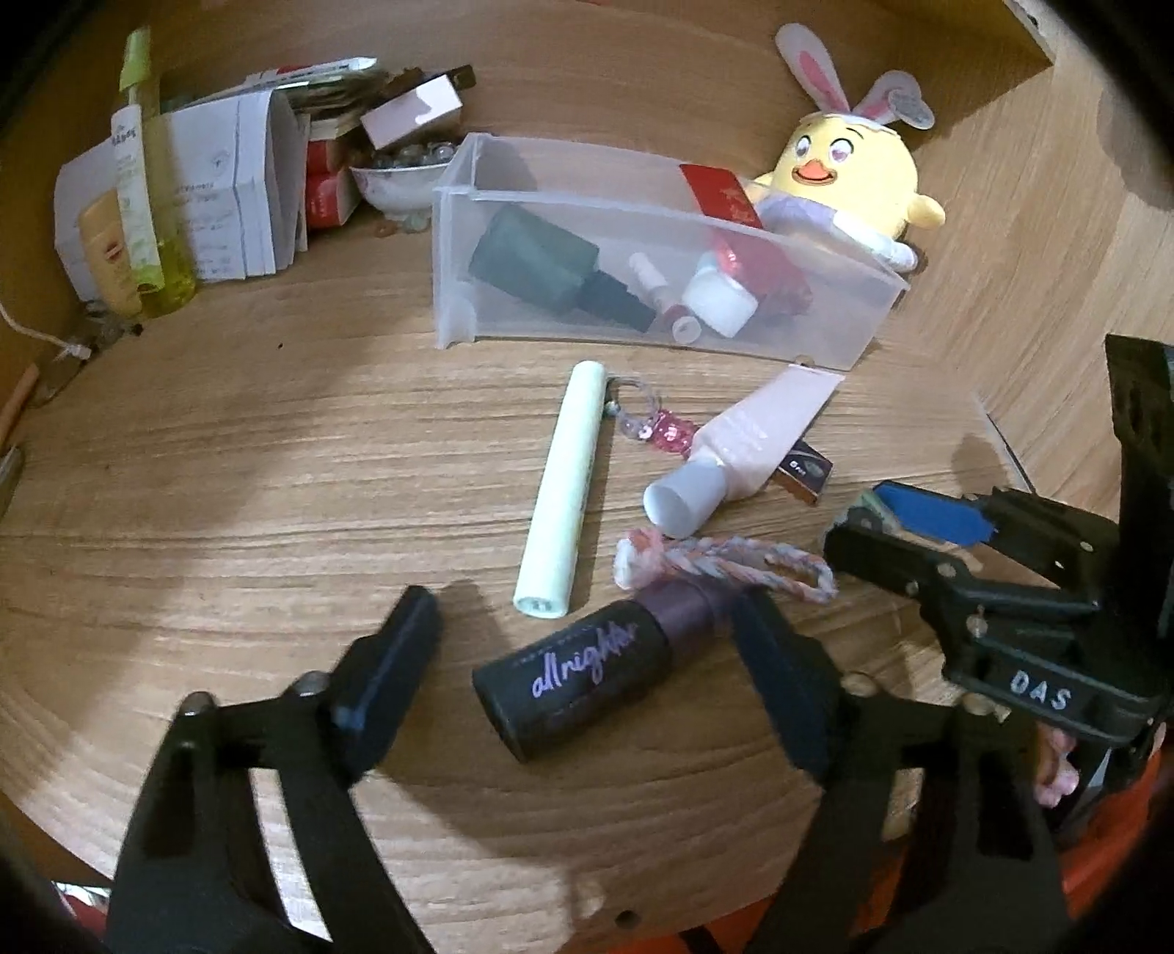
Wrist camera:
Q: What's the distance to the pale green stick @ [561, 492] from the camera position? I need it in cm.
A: 13.9
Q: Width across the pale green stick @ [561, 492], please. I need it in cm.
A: 1.6
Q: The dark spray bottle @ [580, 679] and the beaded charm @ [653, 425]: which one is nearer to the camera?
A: dark spray bottle
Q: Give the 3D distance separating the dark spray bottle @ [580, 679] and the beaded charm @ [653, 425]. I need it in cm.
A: 11.5
